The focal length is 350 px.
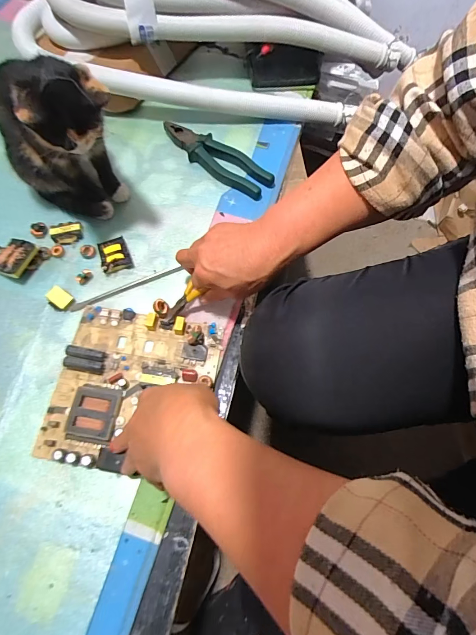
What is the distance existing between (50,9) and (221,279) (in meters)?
0.536

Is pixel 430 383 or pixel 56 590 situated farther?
pixel 56 590

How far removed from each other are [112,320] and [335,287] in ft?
0.932

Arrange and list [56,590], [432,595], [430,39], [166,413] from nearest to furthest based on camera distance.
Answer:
[432,595], [166,413], [56,590], [430,39]

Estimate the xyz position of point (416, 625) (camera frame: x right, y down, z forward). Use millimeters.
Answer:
(66, 114, 131)

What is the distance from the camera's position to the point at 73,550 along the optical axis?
35.2cm

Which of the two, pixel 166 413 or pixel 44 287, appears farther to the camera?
pixel 44 287

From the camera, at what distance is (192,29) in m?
0.536

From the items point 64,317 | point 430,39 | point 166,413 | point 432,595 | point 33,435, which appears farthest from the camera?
point 430,39

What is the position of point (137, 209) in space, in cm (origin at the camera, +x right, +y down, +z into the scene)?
(-14.7, -15.8, 51.4)

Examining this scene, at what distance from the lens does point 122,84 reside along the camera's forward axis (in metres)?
0.525

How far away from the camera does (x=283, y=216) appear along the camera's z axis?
13.43 inches

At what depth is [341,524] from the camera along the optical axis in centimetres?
16.6

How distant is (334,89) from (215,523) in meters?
0.995

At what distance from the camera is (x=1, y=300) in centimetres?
46.3

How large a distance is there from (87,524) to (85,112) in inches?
16.06

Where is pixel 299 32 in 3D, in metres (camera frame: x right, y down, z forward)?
(0.096, -0.449, 0.555)

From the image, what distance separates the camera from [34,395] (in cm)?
41.2

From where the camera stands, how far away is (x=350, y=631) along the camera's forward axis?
0.141 meters

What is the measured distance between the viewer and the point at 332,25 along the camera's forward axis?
556 millimetres

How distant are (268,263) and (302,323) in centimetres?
10.1

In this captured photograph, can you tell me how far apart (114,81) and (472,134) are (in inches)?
19.42

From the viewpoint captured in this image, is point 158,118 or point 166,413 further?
point 158,118
